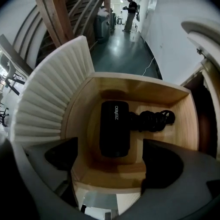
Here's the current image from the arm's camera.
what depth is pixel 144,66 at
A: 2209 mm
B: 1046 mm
B
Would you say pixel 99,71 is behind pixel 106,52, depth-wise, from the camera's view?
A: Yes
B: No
B
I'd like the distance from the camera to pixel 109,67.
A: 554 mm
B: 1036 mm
B
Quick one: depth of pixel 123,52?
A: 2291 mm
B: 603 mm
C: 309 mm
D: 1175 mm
D
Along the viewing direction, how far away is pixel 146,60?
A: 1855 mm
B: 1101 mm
B
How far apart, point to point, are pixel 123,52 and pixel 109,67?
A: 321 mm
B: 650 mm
B
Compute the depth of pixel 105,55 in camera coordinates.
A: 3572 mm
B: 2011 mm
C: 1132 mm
C
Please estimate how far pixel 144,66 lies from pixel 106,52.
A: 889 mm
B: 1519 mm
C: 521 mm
A
